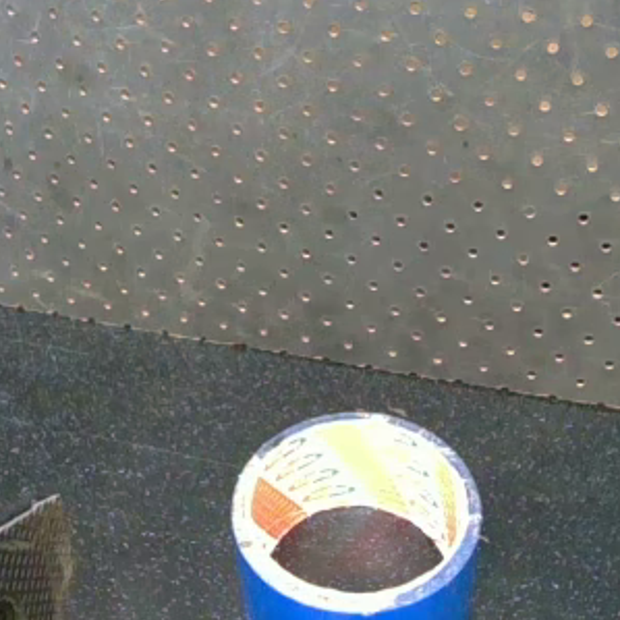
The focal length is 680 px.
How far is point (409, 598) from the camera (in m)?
0.209
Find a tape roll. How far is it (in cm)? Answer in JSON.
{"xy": [355, 463], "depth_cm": 29.1}
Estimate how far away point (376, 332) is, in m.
0.383
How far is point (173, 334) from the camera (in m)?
0.419
